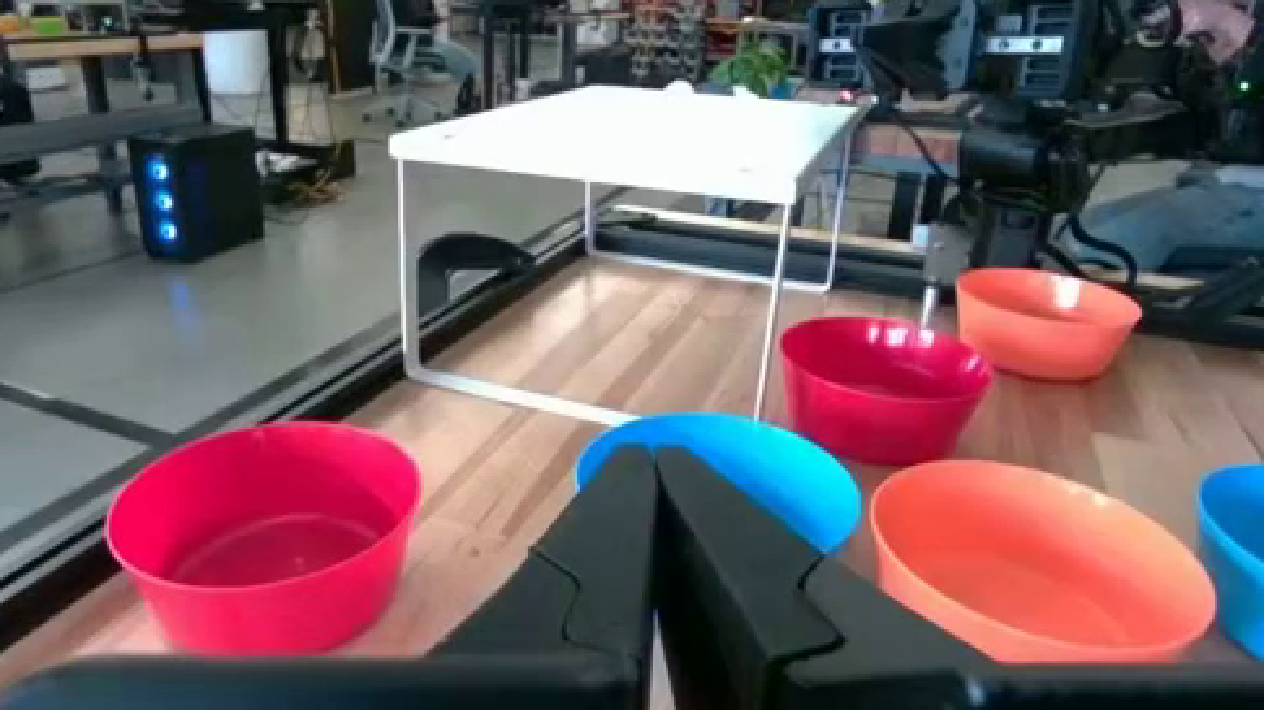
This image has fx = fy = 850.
Gust hitting the red bowl located at (882,373) on its centre-facing side: would it move right or left in the photo?

right

To push the orange mini bowl located at (1028,560) off the farther of the photo's left and right edges, which side of it do I poke, left or right?

right

If x were measured leftward from the right edge, which of the red bowl located at (882,373) and the image centre would have the higher x, the object or the centre?

the centre

